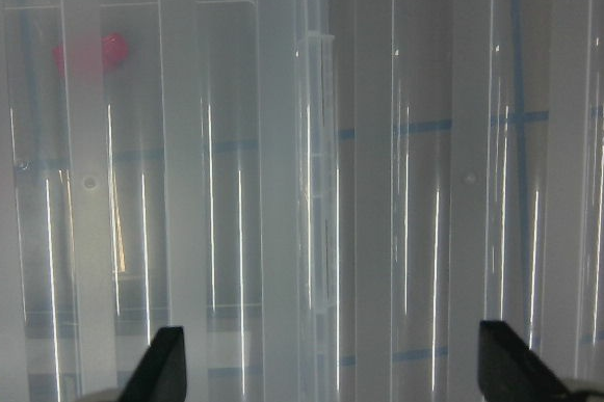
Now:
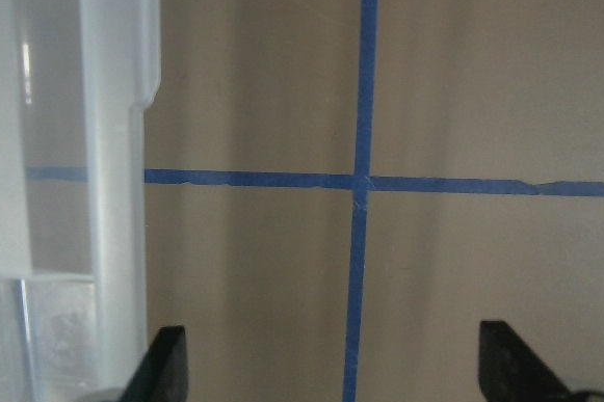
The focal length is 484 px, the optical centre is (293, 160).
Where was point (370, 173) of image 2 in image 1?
[524, 111]
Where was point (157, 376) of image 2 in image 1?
on the gripper
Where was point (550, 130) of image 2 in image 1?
out of view
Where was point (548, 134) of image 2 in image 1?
out of view
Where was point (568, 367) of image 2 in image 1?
out of view
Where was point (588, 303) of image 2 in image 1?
out of view
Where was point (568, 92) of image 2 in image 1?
out of view
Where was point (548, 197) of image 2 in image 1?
out of view
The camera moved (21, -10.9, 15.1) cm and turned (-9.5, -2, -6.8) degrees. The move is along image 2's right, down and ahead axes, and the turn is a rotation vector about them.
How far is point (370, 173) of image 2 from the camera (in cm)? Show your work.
Match in image 1: (524, 111)
Lens distortion: small
Corrected for the turn = (524, 111) rotated by (9.5, 2, 6.8) degrees = (561, 57)
Disparity in x = 561 − 370 = 191 px
Pixels from centre = 561 − 293 = 268 px
Depth = (focal length × move right − pixels from centre × move ahead) / disparity = (484 × 21 − 268 × 15.1) / 191 = (10164 − 4046.8) / 191 = 6117.2 / 191 = 32.0 cm
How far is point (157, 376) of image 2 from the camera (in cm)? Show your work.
Match in image 1: it moves with the camera, so can't triangulate
Depth by eye ≈ 11.7 cm
